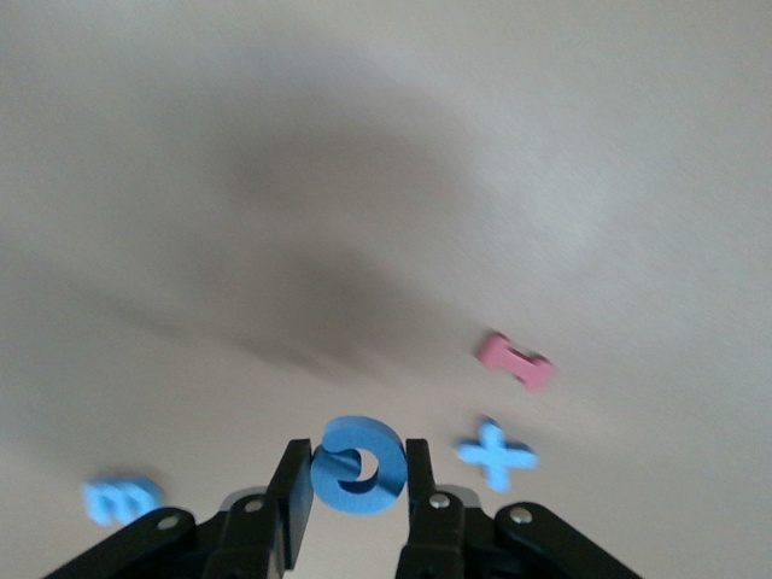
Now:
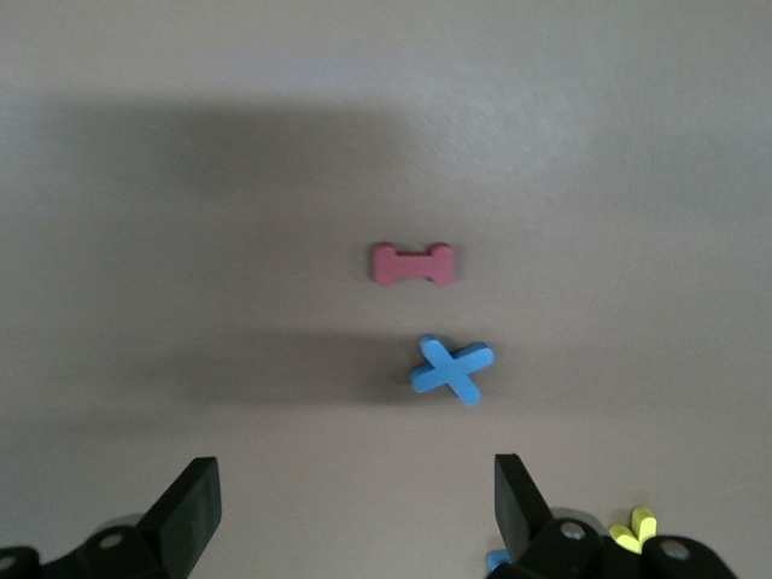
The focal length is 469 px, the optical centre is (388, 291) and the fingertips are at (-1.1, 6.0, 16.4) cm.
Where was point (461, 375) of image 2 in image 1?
[501, 464]
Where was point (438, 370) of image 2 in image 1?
[486, 451]
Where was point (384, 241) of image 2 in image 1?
[503, 334]
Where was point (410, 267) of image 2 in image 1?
[513, 363]
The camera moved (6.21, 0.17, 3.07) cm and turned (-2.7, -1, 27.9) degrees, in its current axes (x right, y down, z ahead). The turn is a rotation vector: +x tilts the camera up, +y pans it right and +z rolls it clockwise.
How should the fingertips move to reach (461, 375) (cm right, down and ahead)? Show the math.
Same point in image 1: (501, 464)
Lens distortion: small
With the camera's turn undone = (501, 464) rotated by (2.7, 1, -27.9) degrees = (570, 367)
Parallax in x = 570 - 461 = 109 px
Pixels from centre = 570 - 388 = 182 px
Depth = (focal length × move right - pixels from centre × move ahead) / parallax = (469 × 6.21 - 182 × 3.07) / 109 = (2912.49 - 558.74) / 109 = 2353.75 / 109 = 21.6 cm
Right of the camera = (x - centre x) × depth / focal length = (461 - 388) × 21.6 / 469 = 3.4 cm
Down from the camera = (y - centre y) × depth / focal length = (375 - 291) × 21.6 / 469 = 3.9 cm
Offset = (right, down, depth) - fingertips = (3.4, 3.9, 21.6) - (-1.1, 6.0, 16.4) = (4.5, -2.1, 5.2) cm
Would the fingertips close on that exact spot? no
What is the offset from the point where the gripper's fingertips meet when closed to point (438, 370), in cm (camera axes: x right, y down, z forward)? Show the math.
Same point in image 1: (486, 451)
Lens distortion: small
With the camera's turn undone = (486, 451) rotated by (2.7, 1, -27.9) degrees = (551, 363)
Parallax in x = 551 - 438 = 113 px
Pixels from centre = 551 - 388 = 163 px
Depth = (focal length × move right - pixels from centre × move ahead) / parallax = (469 × 6.21 - 163 × 3.07) / 113 = (2912.49 - 500.41) / 113 = 2412.08 / 113 = 21.3 cm
Right of the camera = (x - centre x) × depth / focal length = (438 - 388) × 21.3 / 469 = 2.3 cm
Down from the camera = (y - centre y) × depth / focal length = (370 - 291) × 21.3 / 469 = 3.6 cm
Offset = (right, down, depth) - fingertips = (2.3, 3.6, 21.3) - (-1.1, 6.0, 16.4) = (3.4, -2.4, 4.9) cm
Would the fingertips close on that exact spot? no
